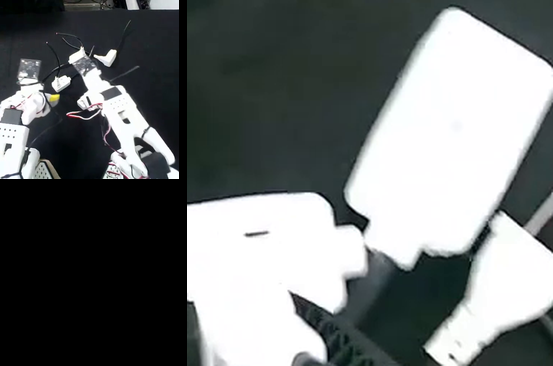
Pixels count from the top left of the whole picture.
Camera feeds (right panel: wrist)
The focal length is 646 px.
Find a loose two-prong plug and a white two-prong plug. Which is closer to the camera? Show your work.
Loose two-prong plug: pixel (520, 273), depth: about 14.8 cm
White two-prong plug: pixel (247, 322), depth: about 12.2 cm
Comparison: 12.2 < 14.8
Closer to the camera: white two-prong plug
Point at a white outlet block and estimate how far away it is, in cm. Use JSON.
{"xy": [217, 243], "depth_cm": 13.4}
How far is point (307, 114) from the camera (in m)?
0.156
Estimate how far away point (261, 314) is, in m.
0.122
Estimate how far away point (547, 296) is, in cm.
15.0
